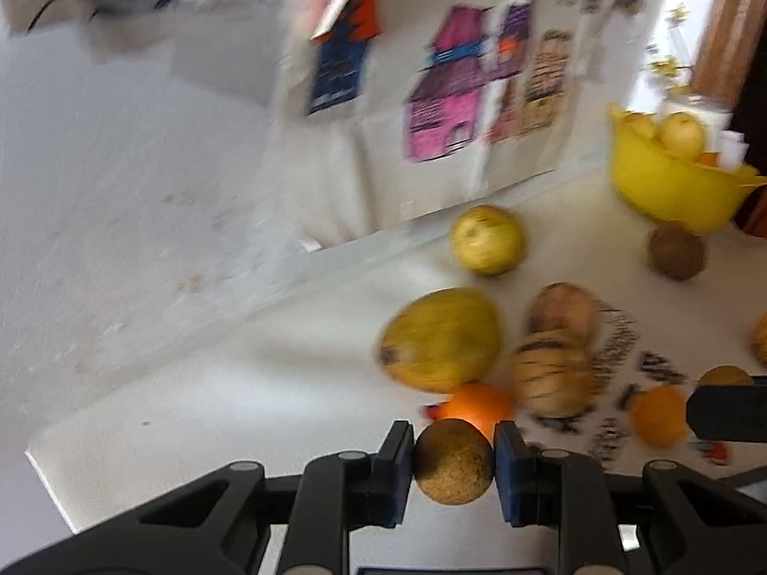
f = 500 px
Q1. Turn the image upside down: which of the small round brown fruit at 453,462 or the yellow guava at 488,240 would now appear higher?
A1. the small round brown fruit

Q2. If a depth map placed the small round brown fruit at 453,462 at the distance where the yellow guava at 488,240 really is, would the mapped distance for the small round brown fruit at 453,462 be too low or too high?
A2. too high

Q3. To keep the part of the yellow bowl at 675,185 in the shot while discarding one half, left or right, which half goes?
A3. left

Q4. Consider two claims. First: the small round brown fruit at 453,462 is farther from the lens than the green mango at 440,338. Second: the green mango at 440,338 is farther from the lens than the small round brown fruit at 453,462. Which one is correct, the first claim or the second claim?
A4. the second claim

Q5. To drag the yellow bowl at 675,185 away from the centre of the photo, which way should it be pulled, right or left?
A5. right

